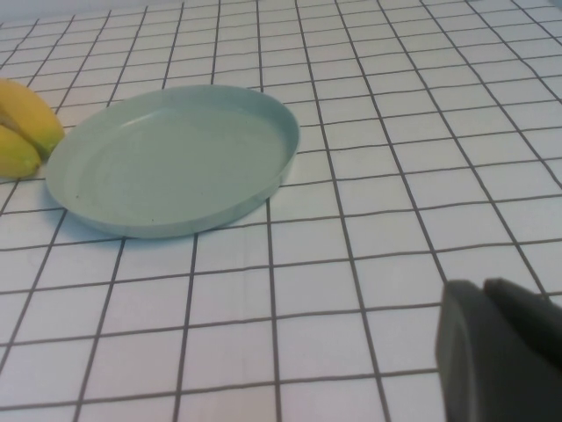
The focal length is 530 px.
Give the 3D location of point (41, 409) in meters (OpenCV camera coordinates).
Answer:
(-0.121, 0.095, 0.274)

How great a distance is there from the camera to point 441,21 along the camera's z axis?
0.639 meters

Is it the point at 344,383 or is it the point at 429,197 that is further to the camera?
the point at 429,197

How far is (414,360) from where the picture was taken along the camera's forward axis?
27.6 cm

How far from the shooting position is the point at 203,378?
0.279 meters

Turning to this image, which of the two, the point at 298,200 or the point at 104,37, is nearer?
the point at 298,200

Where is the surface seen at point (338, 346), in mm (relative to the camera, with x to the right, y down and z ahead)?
(32, 67, 287)

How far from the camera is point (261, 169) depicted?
42.0 cm

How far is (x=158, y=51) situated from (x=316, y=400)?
0.514 m

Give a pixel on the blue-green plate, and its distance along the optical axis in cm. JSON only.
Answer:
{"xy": [176, 157], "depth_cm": 44.3}

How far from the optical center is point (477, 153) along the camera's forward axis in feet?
1.371

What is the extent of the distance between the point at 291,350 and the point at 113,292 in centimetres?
12.2

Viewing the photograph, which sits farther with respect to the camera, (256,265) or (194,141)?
(194,141)

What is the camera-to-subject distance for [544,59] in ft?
1.757

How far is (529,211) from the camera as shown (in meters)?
0.358

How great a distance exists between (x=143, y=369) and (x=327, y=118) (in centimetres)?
28.7

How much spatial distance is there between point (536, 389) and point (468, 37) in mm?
595

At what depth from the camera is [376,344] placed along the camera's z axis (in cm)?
28.6
